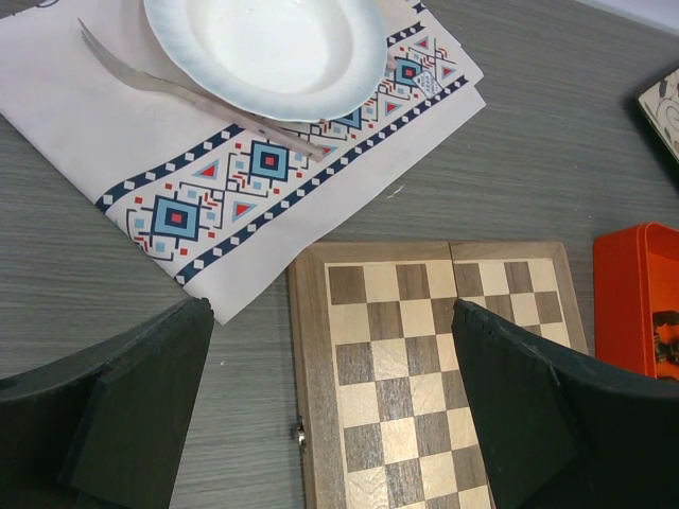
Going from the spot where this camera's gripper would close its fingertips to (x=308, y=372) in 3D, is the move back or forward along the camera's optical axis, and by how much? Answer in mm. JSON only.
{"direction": "forward", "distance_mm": 157}

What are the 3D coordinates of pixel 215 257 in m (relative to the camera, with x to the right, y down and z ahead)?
(-0.094, 0.000, 0.313)

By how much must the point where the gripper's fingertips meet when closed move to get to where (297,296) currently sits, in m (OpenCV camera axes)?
(-0.029, 0.012, 0.169)

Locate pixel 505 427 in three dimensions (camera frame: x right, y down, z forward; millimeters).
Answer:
(41, 43, 104)

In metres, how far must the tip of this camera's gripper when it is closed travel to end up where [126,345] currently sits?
0.071

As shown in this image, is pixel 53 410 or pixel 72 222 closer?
pixel 53 410

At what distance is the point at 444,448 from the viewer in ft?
1.071

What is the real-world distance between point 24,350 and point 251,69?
0.900 feet

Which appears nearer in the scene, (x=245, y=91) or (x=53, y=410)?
(x=53, y=410)

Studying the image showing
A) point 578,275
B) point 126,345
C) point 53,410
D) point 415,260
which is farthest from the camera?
point 578,275

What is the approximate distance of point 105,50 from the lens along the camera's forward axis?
316mm

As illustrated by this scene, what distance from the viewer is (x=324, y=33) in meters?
0.395

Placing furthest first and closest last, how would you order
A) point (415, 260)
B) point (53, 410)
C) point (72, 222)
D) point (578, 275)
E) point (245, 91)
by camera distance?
point (578, 275) → point (415, 260) → point (245, 91) → point (72, 222) → point (53, 410)

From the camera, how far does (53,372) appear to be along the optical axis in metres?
0.080

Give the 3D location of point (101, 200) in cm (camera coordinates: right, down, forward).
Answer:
(-17.2, -4.0, 29.7)

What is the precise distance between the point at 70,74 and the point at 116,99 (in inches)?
1.38

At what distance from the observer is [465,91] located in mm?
463

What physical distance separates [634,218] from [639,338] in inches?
7.39

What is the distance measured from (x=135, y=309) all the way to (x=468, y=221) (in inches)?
12.28

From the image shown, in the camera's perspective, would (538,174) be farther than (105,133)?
Yes

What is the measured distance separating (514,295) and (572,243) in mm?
136

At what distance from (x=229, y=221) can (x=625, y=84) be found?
585 mm

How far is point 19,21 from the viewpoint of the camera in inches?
12.20

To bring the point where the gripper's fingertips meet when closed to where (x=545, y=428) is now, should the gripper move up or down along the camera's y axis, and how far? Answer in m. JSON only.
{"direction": "down", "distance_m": 0.017}

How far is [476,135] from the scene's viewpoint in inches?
17.87

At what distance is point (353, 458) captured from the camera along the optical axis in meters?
0.302

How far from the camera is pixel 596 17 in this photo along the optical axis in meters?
0.590
